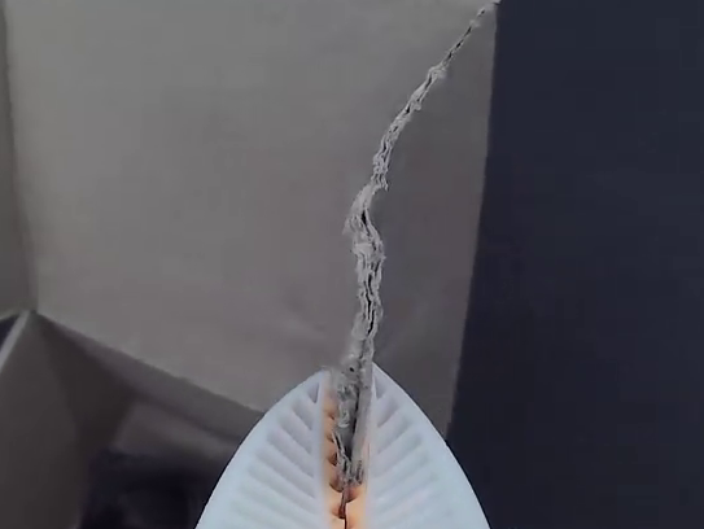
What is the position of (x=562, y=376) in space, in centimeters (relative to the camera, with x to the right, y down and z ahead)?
(9.1, 4.8, 29.4)

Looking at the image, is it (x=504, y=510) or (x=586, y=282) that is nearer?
(x=504, y=510)

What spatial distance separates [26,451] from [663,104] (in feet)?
1.215

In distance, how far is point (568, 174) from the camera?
349 mm

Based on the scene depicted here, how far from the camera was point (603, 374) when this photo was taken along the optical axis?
289 millimetres

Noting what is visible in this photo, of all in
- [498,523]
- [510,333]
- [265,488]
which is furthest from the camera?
[510,333]

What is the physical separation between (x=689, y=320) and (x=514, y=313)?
0.085 metres

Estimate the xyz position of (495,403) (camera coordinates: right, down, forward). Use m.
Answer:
(0.061, 0.059, 0.294)

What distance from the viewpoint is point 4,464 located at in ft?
0.821

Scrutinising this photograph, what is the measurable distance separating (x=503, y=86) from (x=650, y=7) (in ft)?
0.437

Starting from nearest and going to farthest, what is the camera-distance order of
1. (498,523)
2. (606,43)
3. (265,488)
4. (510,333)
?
(265,488) → (498,523) → (510,333) → (606,43)

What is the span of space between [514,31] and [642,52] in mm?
84

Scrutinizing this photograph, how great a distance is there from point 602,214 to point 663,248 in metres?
0.036

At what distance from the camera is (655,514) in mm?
251

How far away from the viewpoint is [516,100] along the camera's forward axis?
38.4cm

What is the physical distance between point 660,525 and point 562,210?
16.3cm

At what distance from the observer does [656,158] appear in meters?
0.343

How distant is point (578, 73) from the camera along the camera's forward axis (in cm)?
38.6

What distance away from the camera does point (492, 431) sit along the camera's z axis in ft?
0.946

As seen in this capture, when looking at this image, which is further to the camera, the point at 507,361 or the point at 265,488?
the point at 507,361

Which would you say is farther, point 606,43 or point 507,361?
point 606,43

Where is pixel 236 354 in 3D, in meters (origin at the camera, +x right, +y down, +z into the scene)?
(-0.039, 0.030, 0.237)

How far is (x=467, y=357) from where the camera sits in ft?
1.015
